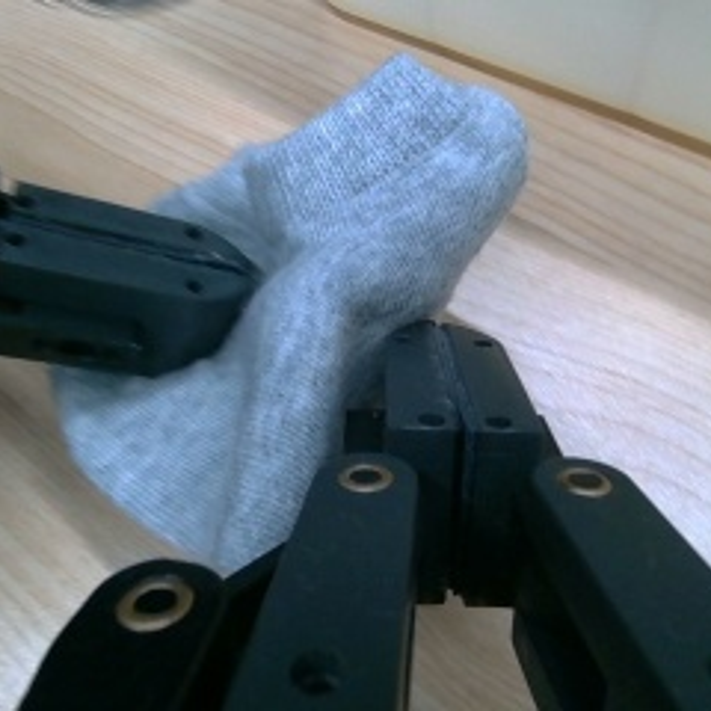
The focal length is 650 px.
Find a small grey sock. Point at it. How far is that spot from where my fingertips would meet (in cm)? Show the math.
Where the fingertips would meet: at (435, 392), depth ≈ 11.2 cm
Small grey sock: at (359, 205), depth ≈ 8.8 cm
Forward = object depth − fingertip depth = 8.8 − 11.2 = -2.4 cm
Right of the fingertips ≈ -1.2 cm
Down from the fingertips ≈ -2.7 cm
Total distance = √(forward² + right² + down²) = √((-2.4)² + (-1.2)² + (-2.7)²) = 3.8 cm
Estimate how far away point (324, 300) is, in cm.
8.6
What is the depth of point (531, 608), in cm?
7.0
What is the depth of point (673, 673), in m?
0.04
